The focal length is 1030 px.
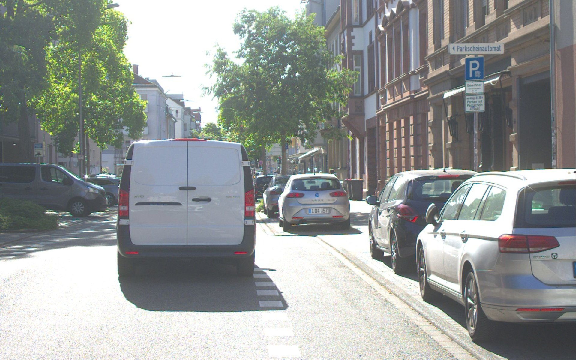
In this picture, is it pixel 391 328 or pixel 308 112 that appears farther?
pixel 308 112

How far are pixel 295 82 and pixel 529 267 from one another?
3030cm

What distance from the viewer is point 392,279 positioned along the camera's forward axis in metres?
14.1

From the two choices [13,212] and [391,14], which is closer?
[13,212]

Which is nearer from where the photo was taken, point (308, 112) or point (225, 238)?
point (225, 238)

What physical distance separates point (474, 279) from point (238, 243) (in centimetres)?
452

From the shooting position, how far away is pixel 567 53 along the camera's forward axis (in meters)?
20.5

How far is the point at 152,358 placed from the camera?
317 inches

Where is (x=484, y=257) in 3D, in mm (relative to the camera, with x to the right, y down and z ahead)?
(1669, 679, 8656)

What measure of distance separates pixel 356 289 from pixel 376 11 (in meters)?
38.5

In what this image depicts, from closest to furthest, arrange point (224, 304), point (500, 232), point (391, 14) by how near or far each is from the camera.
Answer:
1. point (500, 232)
2. point (224, 304)
3. point (391, 14)

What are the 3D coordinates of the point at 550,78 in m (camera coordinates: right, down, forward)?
(5.73, -2.10, 22.23)

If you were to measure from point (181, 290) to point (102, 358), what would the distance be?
4517 millimetres

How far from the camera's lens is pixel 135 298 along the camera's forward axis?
38.7 feet

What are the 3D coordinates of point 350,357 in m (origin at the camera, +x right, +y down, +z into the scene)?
(0.52, 1.44, 8.23)

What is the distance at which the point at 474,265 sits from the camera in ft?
30.3

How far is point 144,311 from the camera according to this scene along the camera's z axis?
10749mm

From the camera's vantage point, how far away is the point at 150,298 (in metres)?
11.9

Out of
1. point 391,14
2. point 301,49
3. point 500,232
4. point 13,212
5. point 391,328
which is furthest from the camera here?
point 391,14

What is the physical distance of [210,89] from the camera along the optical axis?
40324mm

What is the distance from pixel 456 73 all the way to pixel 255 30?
496 inches

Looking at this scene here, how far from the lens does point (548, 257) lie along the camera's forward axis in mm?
7983

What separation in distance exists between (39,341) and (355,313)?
3410 mm
